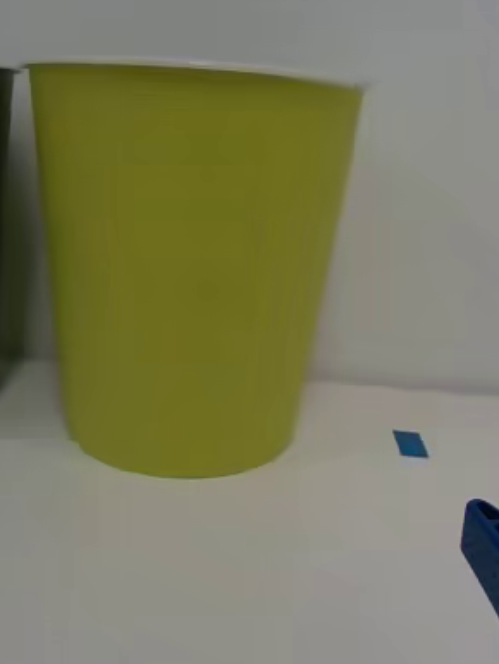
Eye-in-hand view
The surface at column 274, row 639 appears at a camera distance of 28 cm.
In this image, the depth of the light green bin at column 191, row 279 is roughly 36 cm.
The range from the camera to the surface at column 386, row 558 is 35 cm.
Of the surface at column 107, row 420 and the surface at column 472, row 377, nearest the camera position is the surface at column 107, row 420.
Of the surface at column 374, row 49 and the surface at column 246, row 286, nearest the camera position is the surface at column 246, row 286.
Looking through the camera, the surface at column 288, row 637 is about 29 cm away.
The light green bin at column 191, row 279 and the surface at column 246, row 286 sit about 3 cm from each other.
